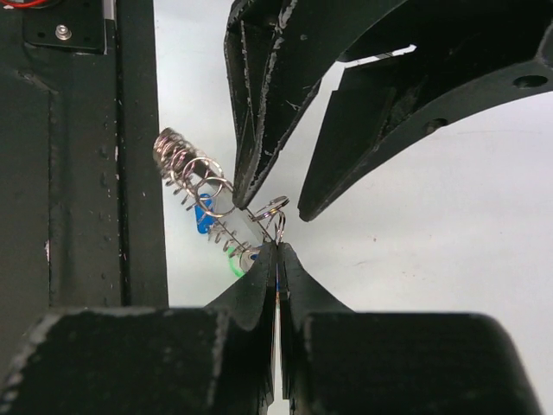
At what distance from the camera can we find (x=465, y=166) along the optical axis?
48.8 centimetres

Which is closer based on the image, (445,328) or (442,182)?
(445,328)

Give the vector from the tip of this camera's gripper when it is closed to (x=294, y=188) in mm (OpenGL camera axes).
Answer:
(17, 42, -249)

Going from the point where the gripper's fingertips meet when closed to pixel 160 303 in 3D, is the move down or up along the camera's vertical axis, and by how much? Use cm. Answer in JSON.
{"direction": "down", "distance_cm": 7.6}

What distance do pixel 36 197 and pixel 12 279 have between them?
7.6 centimetres

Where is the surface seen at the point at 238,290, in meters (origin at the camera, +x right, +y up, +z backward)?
(-0.011, -0.022, -0.090)

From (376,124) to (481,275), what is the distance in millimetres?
431

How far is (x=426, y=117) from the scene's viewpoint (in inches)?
4.67

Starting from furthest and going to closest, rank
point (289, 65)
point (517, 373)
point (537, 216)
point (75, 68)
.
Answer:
1. point (537, 216)
2. point (75, 68)
3. point (289, 65)
4. point (517, 373)

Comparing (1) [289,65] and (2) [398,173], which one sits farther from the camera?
(2) [398,173]

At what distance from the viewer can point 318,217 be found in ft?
1.320

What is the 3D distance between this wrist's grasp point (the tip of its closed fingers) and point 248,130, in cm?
5.2

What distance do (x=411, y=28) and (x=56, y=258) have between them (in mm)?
335

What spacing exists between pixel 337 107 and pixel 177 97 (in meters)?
0.277

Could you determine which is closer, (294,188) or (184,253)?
(184,253)

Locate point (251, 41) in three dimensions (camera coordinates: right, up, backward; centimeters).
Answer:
(-1.1, 6.5, -13.0)

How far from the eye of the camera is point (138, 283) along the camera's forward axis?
33.1 cm

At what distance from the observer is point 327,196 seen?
6.04 inches

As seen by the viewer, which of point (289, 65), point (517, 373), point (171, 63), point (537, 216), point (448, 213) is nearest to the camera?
point (517, 373)

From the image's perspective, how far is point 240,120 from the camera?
0.139 metres

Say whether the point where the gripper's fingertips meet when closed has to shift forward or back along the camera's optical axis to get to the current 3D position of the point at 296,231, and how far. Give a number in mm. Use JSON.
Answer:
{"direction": "forward", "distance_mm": 241}

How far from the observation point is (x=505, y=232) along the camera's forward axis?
0.490 meters

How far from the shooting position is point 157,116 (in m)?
0.366

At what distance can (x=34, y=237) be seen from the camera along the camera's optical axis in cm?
30.5

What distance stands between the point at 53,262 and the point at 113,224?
6.1 centimetres

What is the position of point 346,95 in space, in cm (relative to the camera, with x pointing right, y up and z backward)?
(2.8, 4.9, -14.4)

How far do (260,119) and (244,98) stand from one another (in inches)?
0.80
